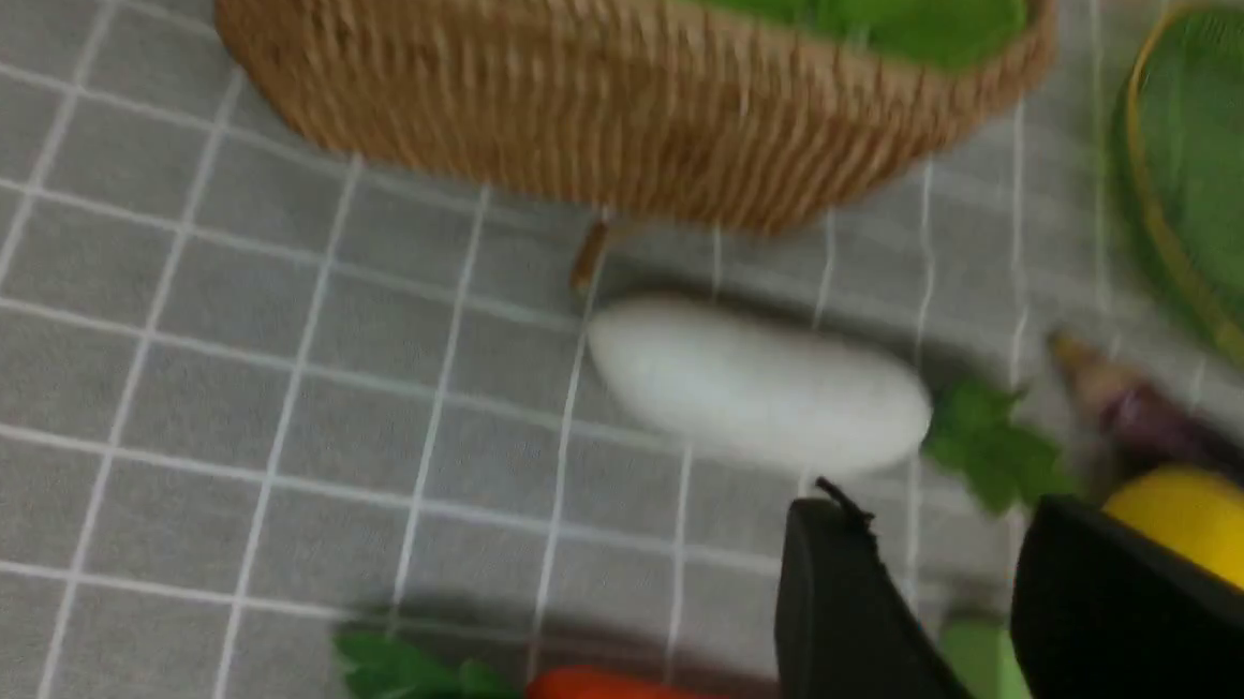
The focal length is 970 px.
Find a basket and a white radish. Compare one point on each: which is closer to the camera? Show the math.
Basket: at (445, 51), depth ≈ 29.0 cm
White radish: at (784, 395), depth ≈ 34.9 cm
Depths: 29.0 < 34.9
Closer to the camera: basket
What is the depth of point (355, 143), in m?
0.349
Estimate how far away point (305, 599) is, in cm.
31.7
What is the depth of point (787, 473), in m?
0.379
